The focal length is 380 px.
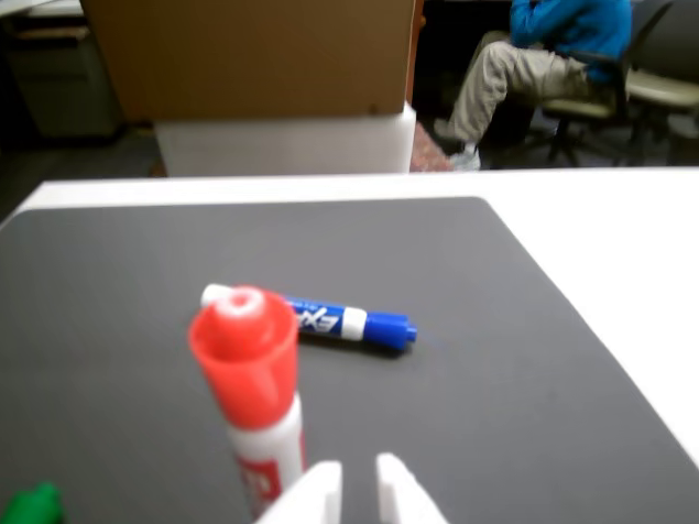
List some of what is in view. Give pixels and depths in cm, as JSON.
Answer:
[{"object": "blue-capped marker", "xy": [343, 324], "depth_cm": 19.6}, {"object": "mat", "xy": [492, 362], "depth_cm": 19.5}, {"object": "green marker", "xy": [29, 508], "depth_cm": 12.9}, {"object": "seated person", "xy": [547, 54], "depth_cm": 136.0}, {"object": "red marker", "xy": [255, 373], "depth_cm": 7.2}]

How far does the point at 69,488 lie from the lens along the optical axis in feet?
0.486

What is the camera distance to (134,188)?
0.326 m

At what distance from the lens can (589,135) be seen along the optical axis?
188.8 cm

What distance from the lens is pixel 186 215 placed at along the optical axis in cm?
29.6

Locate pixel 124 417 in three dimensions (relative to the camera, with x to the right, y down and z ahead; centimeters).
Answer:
(-10.1, 7.0, 17.1)

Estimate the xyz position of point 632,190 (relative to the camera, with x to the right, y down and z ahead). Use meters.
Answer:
(0.238, -0.060, 0.324)

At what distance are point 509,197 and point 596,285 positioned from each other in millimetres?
107

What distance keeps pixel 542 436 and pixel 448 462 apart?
4.4 cm

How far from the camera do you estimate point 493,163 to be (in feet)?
5.587

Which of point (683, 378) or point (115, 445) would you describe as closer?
point (115, 445)

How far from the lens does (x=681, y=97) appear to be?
4.886 ft

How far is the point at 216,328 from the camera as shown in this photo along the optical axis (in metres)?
0.070

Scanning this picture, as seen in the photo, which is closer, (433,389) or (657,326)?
(433,389)

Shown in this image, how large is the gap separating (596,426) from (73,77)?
205.7cm

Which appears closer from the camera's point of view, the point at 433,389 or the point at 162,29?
the point at 433,389

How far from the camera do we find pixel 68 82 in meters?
1.580

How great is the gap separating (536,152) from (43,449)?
198.4 cm
